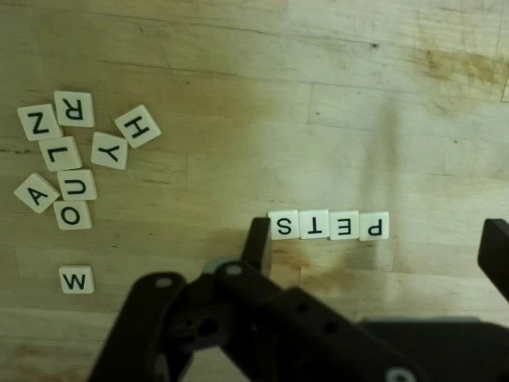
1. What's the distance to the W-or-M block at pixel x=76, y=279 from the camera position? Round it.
approximately 25 cm
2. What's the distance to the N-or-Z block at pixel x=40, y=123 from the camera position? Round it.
approximately 21 cm
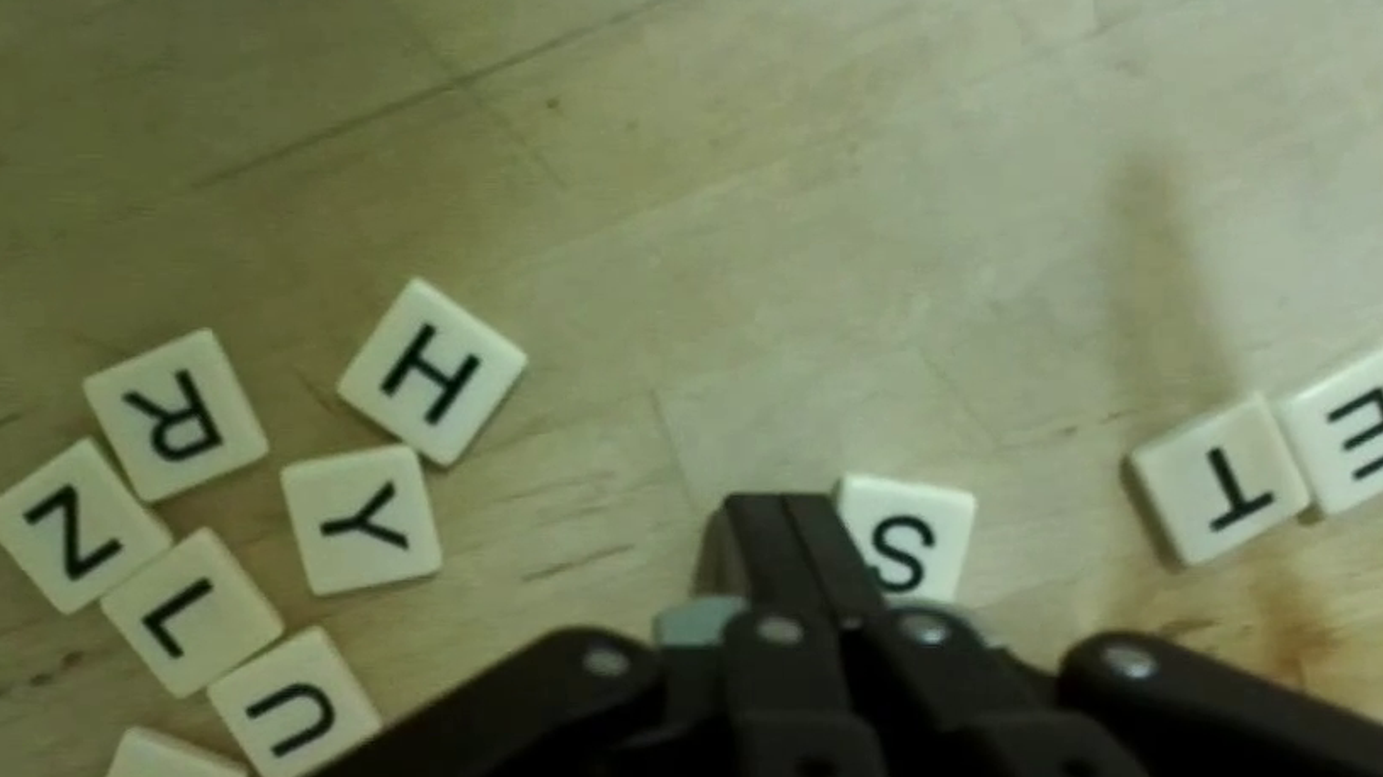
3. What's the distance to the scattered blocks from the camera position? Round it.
approximately 17 cm
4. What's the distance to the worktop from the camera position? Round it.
approximately 16 cm
